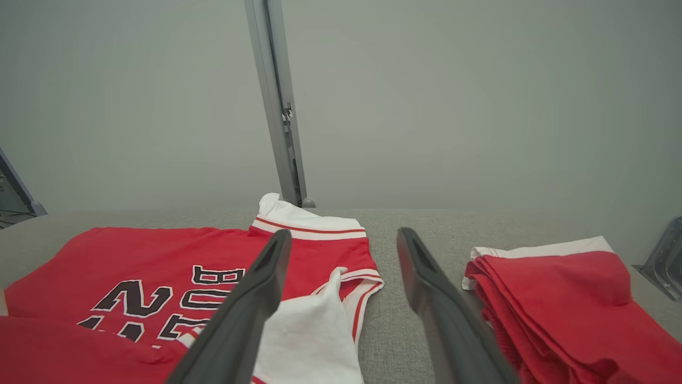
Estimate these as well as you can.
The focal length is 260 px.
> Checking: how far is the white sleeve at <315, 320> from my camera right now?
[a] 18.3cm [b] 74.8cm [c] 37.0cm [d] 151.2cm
a
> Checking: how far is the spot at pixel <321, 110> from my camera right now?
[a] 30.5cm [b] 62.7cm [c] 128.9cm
b
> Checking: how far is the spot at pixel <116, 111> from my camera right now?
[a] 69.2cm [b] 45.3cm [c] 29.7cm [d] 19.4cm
a
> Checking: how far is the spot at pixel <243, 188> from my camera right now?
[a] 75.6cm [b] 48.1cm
a
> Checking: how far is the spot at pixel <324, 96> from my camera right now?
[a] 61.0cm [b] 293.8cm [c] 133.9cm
a
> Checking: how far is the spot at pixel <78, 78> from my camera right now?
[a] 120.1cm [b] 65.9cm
b
